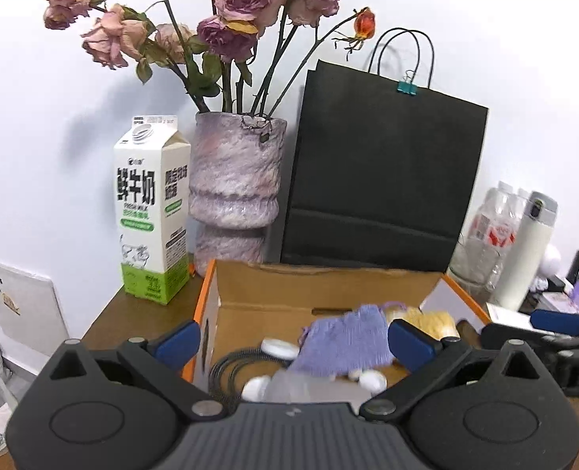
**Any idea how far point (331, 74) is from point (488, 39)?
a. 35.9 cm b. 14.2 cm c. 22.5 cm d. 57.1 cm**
a.

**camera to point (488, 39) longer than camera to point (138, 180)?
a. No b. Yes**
b.

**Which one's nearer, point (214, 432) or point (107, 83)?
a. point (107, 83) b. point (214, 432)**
b.

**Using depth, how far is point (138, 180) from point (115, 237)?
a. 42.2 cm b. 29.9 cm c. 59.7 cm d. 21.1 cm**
b.

